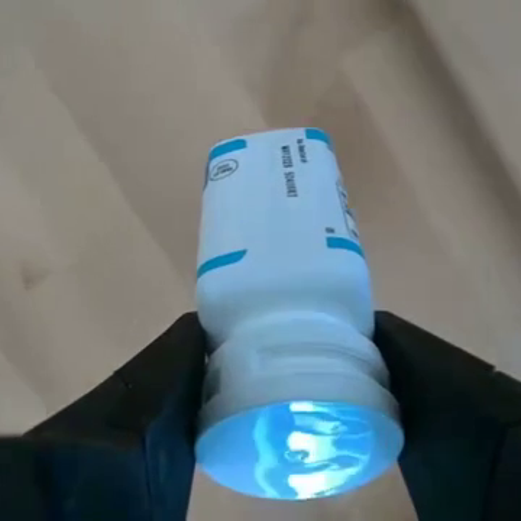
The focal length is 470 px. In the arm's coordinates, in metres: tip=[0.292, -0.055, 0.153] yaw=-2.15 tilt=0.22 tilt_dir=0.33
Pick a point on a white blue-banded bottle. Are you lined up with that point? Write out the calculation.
White blue-banded bottle: at (281, 230)
Going straight down, the gripper lands at: (286, 339)
Offset right in the image ≈ -0.001 m
Offset up in the image ≈ 0.026 m
Image right, in the arm's axes = (cos(yaw), sin(yaw)) = (cos(-2.15), sin(-2.15)) = (-0.547, -0.837)
Image up, in the arm's axes = (-sin(yaw), cos(yaw)) = (0.837, -0.547)
Move = offset right * image right + offset up * image up = -0.001 * (-0.547, -0.837) + 0.026 * (0.837, -0.547) = (0.022, -0.013) m
Goal = tip + move = (0.292, -0.055) + (0.022, -0.013) = (0.314, -0.068) m
Distance to move = sqrt(0.022^2 + (-0.013)^2) = 0.026 m
Lined up (within 0.02 m)? 0.026 >= 0.02, so no
